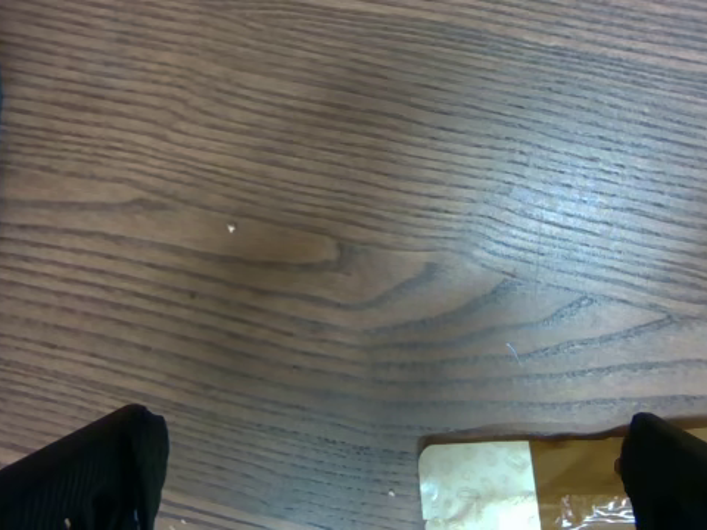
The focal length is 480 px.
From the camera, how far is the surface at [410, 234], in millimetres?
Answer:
188 millimetres.
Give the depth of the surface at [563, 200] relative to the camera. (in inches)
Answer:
7.0 inches.
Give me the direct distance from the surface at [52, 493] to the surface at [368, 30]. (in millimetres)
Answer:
175 millimetres.
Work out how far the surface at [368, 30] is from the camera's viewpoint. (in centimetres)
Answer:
18.4 centimetres.
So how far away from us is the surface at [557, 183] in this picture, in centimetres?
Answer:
17.8 centimetres.
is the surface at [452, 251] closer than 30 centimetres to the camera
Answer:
Yes.
